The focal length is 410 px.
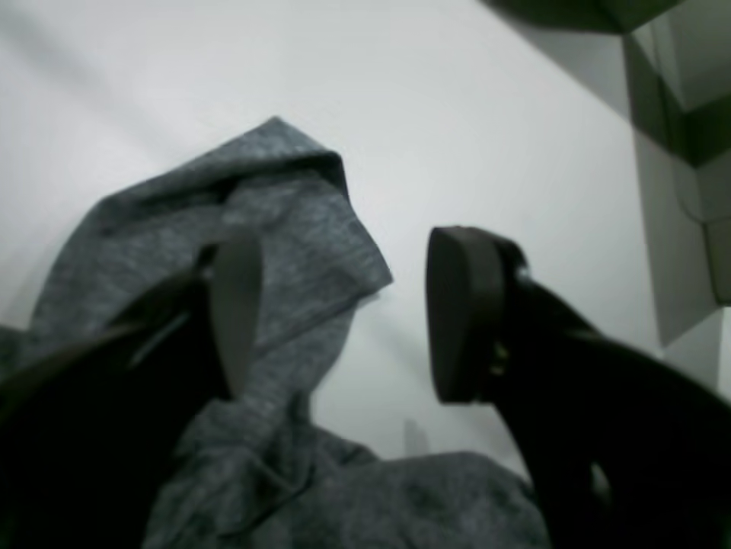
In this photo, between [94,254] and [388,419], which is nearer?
[94,254]

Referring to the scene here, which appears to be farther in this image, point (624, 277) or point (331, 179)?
point (624, 277)

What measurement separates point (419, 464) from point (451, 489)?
2.1 cm

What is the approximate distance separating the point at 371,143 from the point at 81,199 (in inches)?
5.95

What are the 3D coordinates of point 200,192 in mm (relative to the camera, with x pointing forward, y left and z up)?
(180, 73, 36)

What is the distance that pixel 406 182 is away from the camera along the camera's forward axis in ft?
0.829

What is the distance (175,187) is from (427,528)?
7.53 inches

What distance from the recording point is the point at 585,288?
1.101 ft

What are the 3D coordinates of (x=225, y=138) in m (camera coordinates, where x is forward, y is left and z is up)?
(0.194, 0.067, 0.064)

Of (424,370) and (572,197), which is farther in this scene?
(572,197)

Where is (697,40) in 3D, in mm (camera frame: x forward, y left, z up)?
(545, -427, 301)

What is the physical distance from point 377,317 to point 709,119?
1.833ft

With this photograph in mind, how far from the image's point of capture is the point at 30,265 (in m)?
0.142

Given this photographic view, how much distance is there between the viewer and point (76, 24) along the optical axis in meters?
0.168

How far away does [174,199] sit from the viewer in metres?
0.174

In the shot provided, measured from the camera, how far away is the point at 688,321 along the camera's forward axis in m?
0.433

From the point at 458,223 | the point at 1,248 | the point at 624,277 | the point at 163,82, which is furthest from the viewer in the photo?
the point at 624,277

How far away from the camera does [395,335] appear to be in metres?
0.224

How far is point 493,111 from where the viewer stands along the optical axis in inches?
12.49

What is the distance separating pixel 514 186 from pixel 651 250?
0.667ft

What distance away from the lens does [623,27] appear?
48.3 centimetres

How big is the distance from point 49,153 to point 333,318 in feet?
0.441

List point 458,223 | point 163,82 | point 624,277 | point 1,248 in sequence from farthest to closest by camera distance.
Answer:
point 624,277
point 458,223
point 163,82
point 1,248
